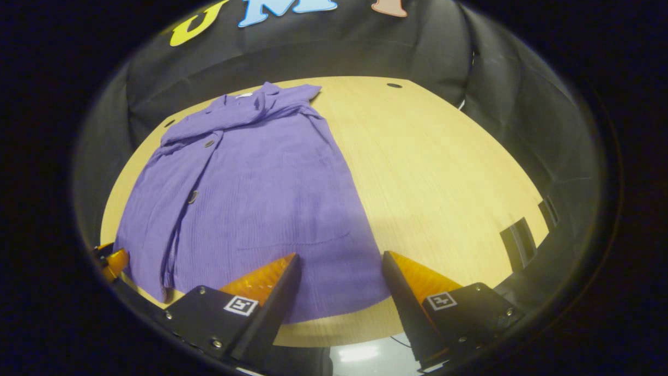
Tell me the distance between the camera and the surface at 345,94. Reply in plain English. About 0.382m.
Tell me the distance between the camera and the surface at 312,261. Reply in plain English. About 0.137m.
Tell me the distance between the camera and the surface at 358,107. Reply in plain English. About 0.326m.
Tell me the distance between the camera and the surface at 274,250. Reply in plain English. About 0.142m.
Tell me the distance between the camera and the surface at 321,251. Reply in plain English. About 0.142m.
